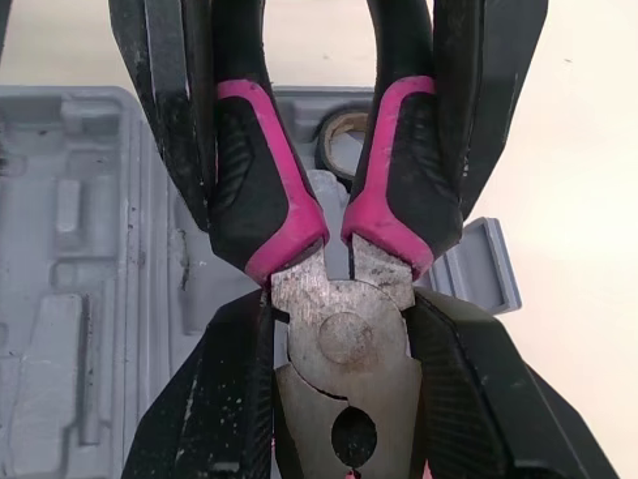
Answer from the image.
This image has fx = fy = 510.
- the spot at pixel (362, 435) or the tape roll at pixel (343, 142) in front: The spot at pixel (362, 435).
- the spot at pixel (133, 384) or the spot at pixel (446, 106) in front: The spot at pixel (446, 106).
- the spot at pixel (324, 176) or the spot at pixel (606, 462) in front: The spot at pixel (606, 462).
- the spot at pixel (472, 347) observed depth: 69 mm.
